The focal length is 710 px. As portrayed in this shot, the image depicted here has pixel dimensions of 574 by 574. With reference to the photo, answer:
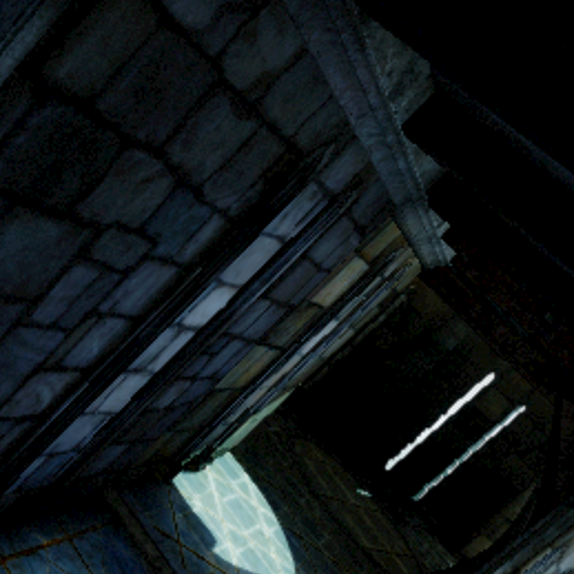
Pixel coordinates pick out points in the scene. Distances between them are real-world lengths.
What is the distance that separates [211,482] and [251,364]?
267 cm

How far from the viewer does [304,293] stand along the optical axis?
6584mm

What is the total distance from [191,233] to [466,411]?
1493cm

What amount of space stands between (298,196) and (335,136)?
1.59 ft

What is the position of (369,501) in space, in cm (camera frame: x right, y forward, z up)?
(153, 1497, -430)

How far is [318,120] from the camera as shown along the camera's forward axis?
4038 mm

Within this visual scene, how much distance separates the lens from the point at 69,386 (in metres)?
4.35

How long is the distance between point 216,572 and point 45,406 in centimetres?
401

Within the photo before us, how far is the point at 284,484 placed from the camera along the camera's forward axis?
11576 mm

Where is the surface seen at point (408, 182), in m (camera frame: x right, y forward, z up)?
(0.92, 5.89, 0.83)

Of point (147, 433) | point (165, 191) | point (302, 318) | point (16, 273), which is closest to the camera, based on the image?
point (16, 273)

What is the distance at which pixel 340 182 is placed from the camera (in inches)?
198

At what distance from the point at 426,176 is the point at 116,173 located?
3397 mm

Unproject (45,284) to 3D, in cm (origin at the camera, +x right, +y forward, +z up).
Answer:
(-115, 323, 1)

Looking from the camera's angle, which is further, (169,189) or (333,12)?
(169,189)

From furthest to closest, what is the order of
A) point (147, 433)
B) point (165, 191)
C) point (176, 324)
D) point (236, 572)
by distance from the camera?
point (236, 572)
point (147, 433)
point (176, 324)
point (165, 191)

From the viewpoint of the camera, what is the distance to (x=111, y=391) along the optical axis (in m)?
4.98

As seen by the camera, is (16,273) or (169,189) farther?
(169,189)

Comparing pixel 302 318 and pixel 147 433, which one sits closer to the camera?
pixel 147 433

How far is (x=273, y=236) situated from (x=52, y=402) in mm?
1850

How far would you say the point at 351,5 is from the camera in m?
3.06

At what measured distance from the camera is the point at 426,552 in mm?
15512

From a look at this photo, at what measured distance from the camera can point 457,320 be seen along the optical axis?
58.2ft
